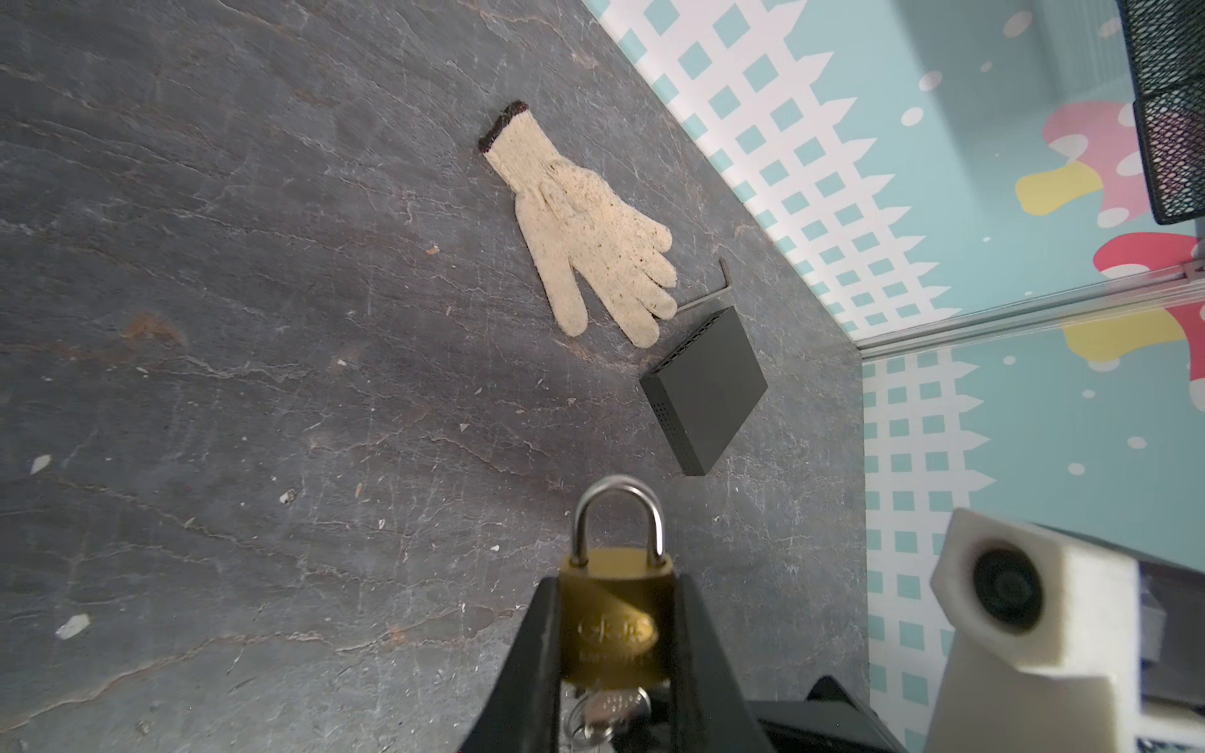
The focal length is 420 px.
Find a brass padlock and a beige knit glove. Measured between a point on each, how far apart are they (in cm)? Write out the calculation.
Brass padlock: pixel (617, 584), depth ≈ 8.4 cm
Beige knit glove: pixel (587, 233), depth ≈ 37.1 cm
Gap in the image plane ≈ 15.0 cm
Depth gap = 37.1 − 8.4 = 28.7 cm
Total distance = √(gap in the image plane² + depth gap²) = √(15.0² + 28.7²) = 32.4 cm
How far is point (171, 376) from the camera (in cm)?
19.0
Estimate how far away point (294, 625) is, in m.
0.201
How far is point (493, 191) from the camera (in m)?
0.322
